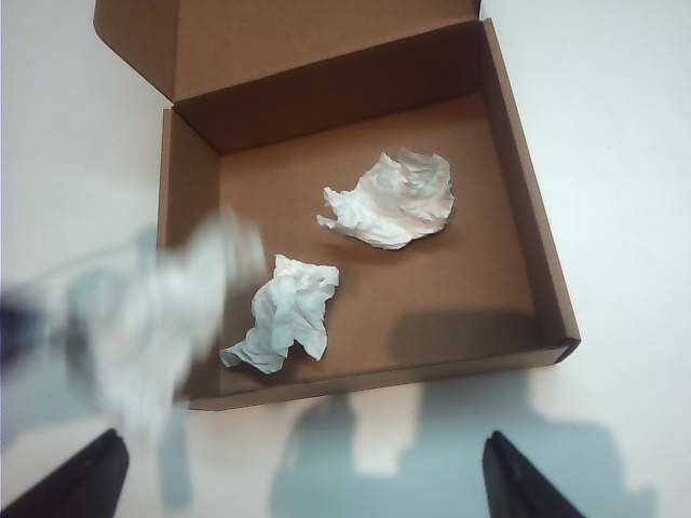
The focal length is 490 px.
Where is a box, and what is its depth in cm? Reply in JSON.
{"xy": [292, 94], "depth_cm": 30.8}
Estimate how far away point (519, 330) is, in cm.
26.8
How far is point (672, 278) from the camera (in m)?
0.258
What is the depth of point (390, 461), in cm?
26.6
